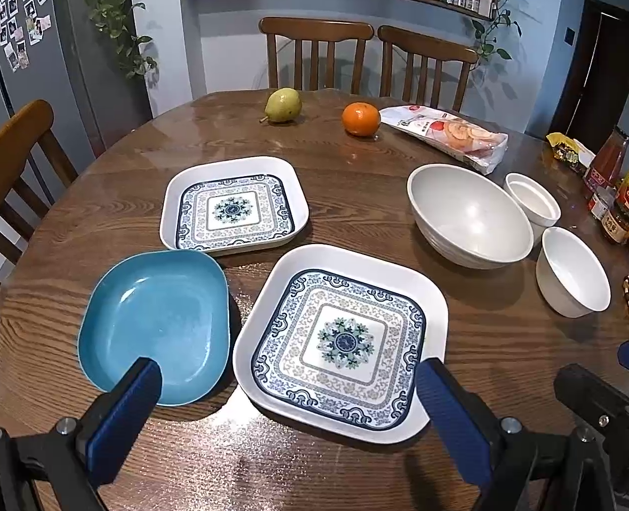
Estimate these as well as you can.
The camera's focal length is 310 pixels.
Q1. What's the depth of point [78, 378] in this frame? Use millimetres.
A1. 180

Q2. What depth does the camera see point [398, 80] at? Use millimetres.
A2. 1162

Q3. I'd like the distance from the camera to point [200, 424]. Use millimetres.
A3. 176

